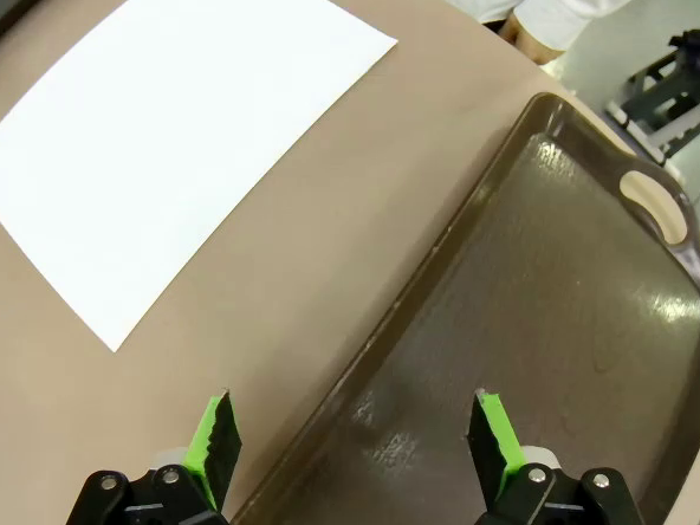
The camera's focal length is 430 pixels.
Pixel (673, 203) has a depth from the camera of 0.290m.
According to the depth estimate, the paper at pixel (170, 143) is 0.260m from the camera.
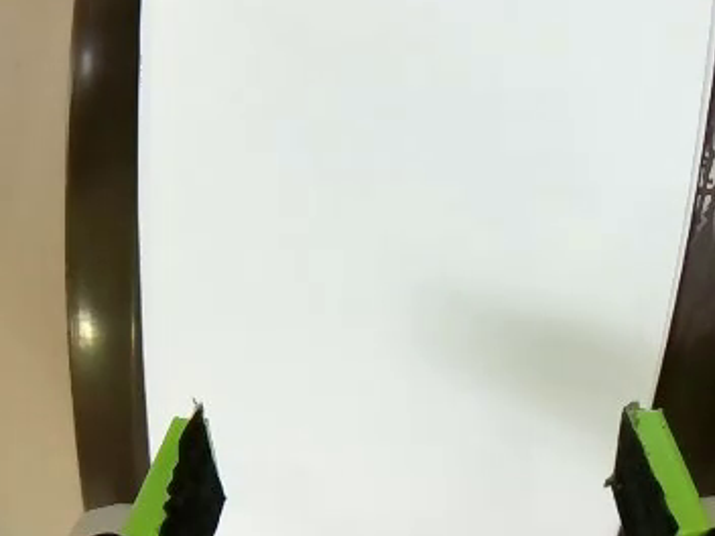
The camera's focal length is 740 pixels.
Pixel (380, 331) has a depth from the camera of 0.236m.
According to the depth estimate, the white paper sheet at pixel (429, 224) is 0.217m from the camera.
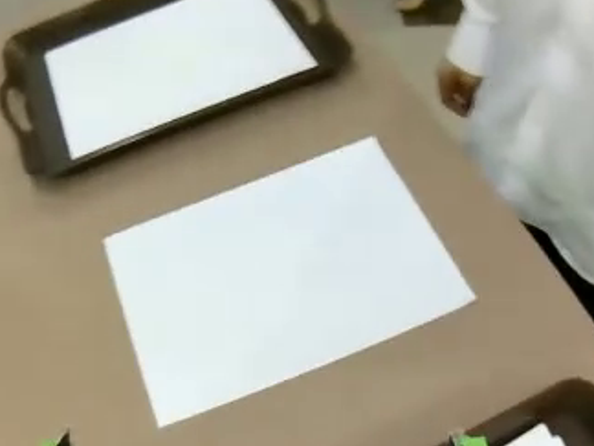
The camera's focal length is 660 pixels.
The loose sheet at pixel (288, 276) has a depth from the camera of 0.599m.
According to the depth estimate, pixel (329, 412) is 0.524m from the camera.
